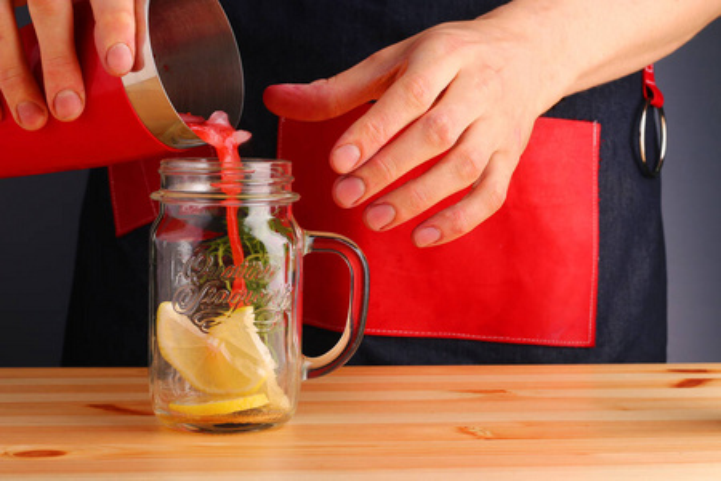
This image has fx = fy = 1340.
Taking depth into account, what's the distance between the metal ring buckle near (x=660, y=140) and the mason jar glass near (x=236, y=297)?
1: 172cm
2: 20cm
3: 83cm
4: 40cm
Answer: 4
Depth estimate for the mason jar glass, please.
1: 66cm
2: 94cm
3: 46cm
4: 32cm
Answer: 1
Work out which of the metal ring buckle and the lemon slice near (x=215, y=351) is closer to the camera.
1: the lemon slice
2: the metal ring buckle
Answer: 1
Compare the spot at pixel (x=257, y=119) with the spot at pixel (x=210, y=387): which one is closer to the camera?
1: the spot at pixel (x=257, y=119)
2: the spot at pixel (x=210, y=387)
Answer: 2
